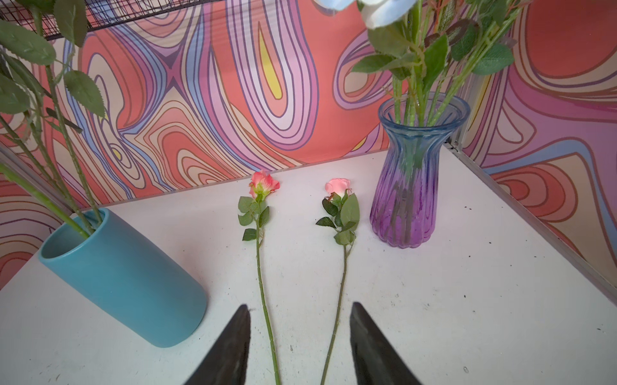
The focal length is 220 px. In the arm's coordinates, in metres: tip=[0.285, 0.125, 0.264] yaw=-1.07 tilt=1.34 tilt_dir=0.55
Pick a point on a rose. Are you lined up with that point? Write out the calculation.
Rose: pixel (262, 185)
Going straight down, the gripper lands: below the image
Gap right in the image ≈ -0.122 m
Gap up in the image ≈ 0.371 m
Image right, in the arm's axes = (cos(yaw), sin(yaw)) = (cos(-1.07), sin(-1.07)) = (0.480, -0.877)
Image up, in the arm's axes = (-sin(yaw), cos(yaw)) = (0.877, 0.480)
Move = gap right × image right + gap up × image up = -0.122 × (0.480, -0.877) + 0.371 × (0.877, 0.480) = (0.267, 0.285) m
Goal = tip + move = (0.285, 0.125) + (0.267, 0.285) = (0.552, 0.410) m
Length of the move = √(0.267² + 0.285²) = 0.391 m
Lined up (within 0.02 m)? 0.391 ≥ 0.02, so no
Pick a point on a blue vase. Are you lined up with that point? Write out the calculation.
Blue vase: pixel (114, 266)
Going straight down, the gripper lands: below the image
Gap right in the image ≈ -0.219 m
Gap up in the image ≈ 0.095 m
Image right, in the arm's axes = (cos(yaw), sin(yaw)) = (cos(-1.07), sin(-1.07)) = (0.480, -0.877)
Image up, in the arm's axes = (-sin(yaw), cos(yaw)) = (0.877, 0.480)
Move = gap right × image right + gap up × image up = -0.219 × (0.480, -0.877) + 0.095 × (0.877, 0.480) = (-0.022, 0.238) m
Goal = tip + move = (0.285, 0.125) + (-0.022, 0.238) = (0.263, 0.363) m
Length of the move = √((-0.022)² + 0.238²) = 0.239 m
Lined up (within 0.02 m)? 0.239 ≥ 0.02, so no
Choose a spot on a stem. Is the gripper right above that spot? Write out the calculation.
Stem: pixel (345, 252)
Going straight down, the gripper lands: below the image
Gap right in the image ≈ 0.044 m
Gap up in the image ≈ 0.193 m
Image right, in the arm's axes = (cos(yaw), sin(yaw)) = (cos(-1.07), sin(-1.07)) = (0.480, -0.877)
Image up, in the arm's axes = (-sin(yaw), cos(yaw)) = (0.877, 0.480)
Move = gap right × image right + gap up × image up = 0.044 × (0.480, -0.877) + 0.193 × (0.877, 0.480) = (0.190, 0.054) m
Goal = tip + move = (0.285, 0.125) + (0.190, 0.054) = (0.475, 0.179) m
Length of the move = √(0.190² + 0.054²) = 0.198 m
Lined up (within 0.02 m)? 0.198 ≥ 0.02, so no
